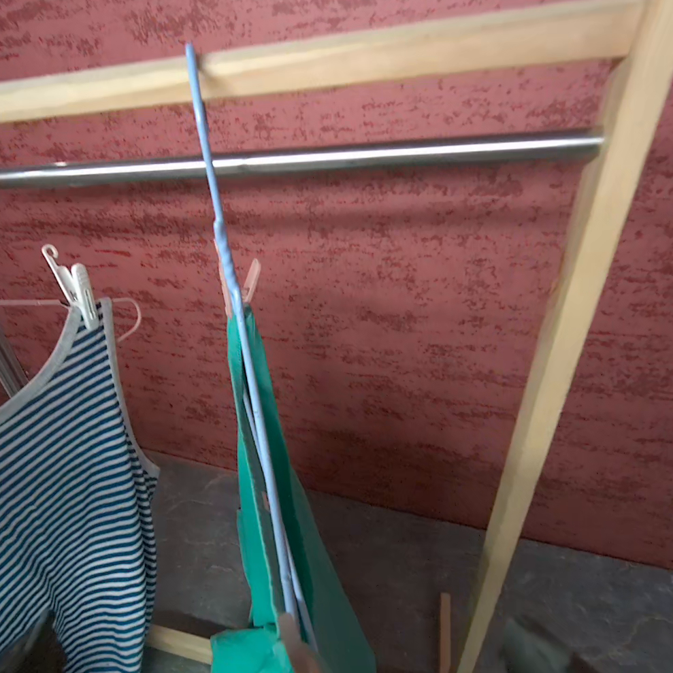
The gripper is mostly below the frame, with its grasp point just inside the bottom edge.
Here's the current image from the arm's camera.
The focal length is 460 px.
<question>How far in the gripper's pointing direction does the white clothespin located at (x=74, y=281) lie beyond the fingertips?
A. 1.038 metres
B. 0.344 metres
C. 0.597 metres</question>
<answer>B.</answer>
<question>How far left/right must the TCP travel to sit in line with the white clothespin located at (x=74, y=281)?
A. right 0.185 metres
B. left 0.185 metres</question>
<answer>B.</answer>
